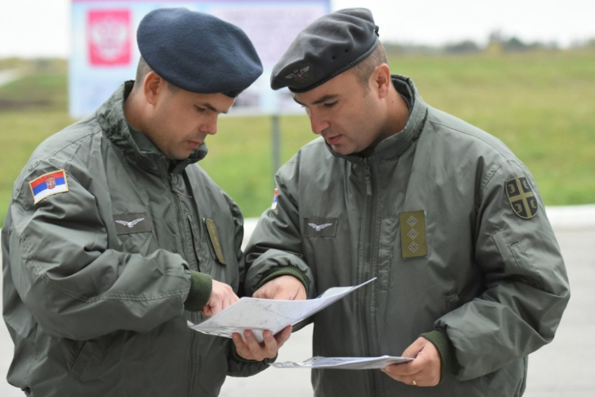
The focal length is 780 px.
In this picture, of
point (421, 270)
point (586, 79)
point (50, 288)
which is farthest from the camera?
point (586, 79)

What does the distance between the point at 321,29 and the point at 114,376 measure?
115 centimetres

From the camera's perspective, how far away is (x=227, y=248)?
97.2 inches

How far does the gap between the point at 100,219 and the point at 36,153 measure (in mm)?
259

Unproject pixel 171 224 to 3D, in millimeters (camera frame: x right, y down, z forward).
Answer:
(-364, 74, 2261)

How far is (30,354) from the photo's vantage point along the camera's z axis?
2.14 metres

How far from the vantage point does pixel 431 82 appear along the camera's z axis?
15.2 metres

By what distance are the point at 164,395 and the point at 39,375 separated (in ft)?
1.15

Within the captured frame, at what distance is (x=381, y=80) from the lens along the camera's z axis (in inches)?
94.8

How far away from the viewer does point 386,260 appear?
7.57ft

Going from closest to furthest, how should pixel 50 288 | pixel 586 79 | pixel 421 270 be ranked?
pixel 50 288, pixel 421 270, pixel 586 79

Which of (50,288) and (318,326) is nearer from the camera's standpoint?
(50,288)

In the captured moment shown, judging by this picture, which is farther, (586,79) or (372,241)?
(586,79)

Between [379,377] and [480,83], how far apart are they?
13671 millimetres

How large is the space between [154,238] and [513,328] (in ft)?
3.38

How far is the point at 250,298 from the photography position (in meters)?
1.95

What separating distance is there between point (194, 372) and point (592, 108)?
13036 mm

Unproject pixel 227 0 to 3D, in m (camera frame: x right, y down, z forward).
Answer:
(-0.63, -1.78, 7.03)

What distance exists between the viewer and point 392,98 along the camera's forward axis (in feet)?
8.07

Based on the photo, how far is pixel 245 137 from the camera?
13103mm

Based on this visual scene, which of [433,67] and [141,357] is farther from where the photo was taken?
[433,67]

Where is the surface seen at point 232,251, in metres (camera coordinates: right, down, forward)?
(-0.21, 0.17, 2.49)

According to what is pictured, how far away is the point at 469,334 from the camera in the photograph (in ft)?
7.02
